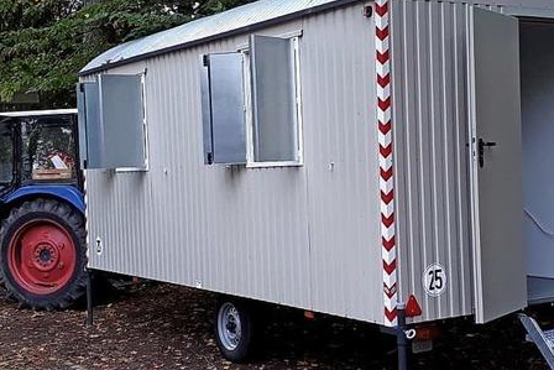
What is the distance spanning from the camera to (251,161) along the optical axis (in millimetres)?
7130

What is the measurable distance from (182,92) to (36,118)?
366 cm

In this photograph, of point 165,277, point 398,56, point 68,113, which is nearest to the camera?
point 398,56

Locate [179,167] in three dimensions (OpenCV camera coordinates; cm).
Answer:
(-89, -16, 826)

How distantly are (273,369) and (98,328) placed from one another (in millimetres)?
3027

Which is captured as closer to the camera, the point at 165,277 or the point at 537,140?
the point at 537,140

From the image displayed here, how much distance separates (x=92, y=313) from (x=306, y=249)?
15.2ft

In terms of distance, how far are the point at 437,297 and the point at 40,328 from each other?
5.67 meters

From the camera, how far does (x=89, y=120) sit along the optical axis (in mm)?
9553

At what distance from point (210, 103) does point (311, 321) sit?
3052 millimetres

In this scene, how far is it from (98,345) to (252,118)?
11.5ft

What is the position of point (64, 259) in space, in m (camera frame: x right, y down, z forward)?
(-2.62, 0.92, 11.10)

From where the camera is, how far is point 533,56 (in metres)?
7.46

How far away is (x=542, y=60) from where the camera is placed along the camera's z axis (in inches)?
289

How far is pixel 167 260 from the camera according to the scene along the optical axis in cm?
858

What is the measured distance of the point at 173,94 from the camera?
8.28m

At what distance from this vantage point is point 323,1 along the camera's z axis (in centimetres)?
621

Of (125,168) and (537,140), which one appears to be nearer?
(537,140)

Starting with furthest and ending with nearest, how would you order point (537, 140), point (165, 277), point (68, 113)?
1. point (68, 113)
2. point (165, 277)
3. point (537, 140)

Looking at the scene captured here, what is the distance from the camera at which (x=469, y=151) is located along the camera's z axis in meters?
6.00

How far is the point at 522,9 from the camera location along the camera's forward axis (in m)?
6.39

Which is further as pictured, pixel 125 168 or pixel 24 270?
pixel 24 270

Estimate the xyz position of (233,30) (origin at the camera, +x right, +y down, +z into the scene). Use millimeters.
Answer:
(-353, -1248, 7241)
